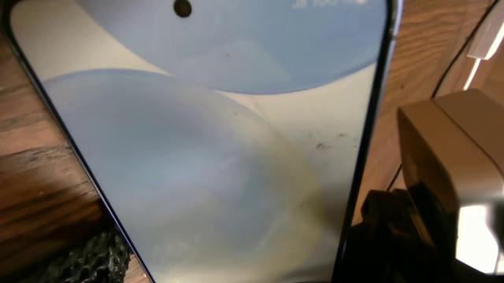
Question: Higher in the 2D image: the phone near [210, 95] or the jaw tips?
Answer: the phone near [210, 95]

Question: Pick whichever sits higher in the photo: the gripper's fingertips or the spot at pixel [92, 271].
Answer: the gripper's fingertips

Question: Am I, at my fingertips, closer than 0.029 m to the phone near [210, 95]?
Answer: no

